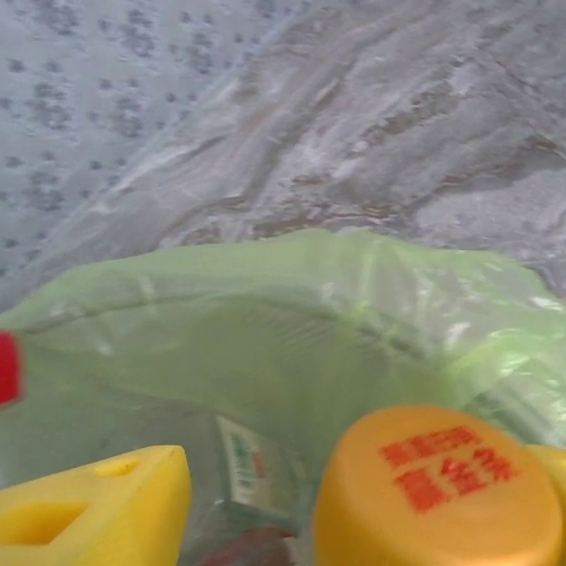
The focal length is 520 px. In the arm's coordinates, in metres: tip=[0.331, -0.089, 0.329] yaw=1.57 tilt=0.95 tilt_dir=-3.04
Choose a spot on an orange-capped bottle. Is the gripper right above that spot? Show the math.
Orange-capped bottle: at (440, 505)
Going straight down, the gripper lands at: (350, 475)
Error right in the picture ≈ 0.015 m
Error up in the picture ≈ -0.008 m
Picture right, in the arm's axes = (cos(yaw), sin(yaw)) = (cos(1.57), sin(1.57)) = (0.001, 1.000)
Picture up, in the arm's axes = (-sin(yaw), cos(yaw)) = (-1.000, 0.001)
Move = error right × picture right + error up × picture up = 0.015 × (0.001, 1.000) + (-0.008) × (-1.000, 0.001) = (0.008, 0.015) m
Goal = tip + move = (0.331, -0.089) + (0.008, 0.015) = (0.339, -0.074) m
Distance to move = √(0.008² + 0.015²) = 0.017 m
Lined up (within 0.02 m)? 0.017 < 0.02, so yes
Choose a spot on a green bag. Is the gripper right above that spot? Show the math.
Green bag: at (311, 300)
Going straight down, the gripper lands at: (350, 475)
Error right in the picture ≈ -0.015 m
Error up in the picture ≈ 0.050 m
Picture right, in the arm's axes = (cos(yaw), sin(yaw)) = (cos(1.57), sin(1.57)) = (0.001, 1.000)
Picture up, in the arm's axes = (-sin(yaw), cos(yaw)) = (-1.000, 0.001)
Move = error right × picture right + error up × picture up = -0.015 × (0.001, 1.000) + 0.050 × (-1.000, 0.001) = (-0.050, -0.015) m
Goal = tip + move = (0.331, -0.089) + (-0.050, -0.015) = (0.281, -0.104) m
Distance to move = √((-0.050)² + (-0.015)²) = 0.052 m
Lined up (within 0.02 m)? 0.052 ≥ 0.02, so no
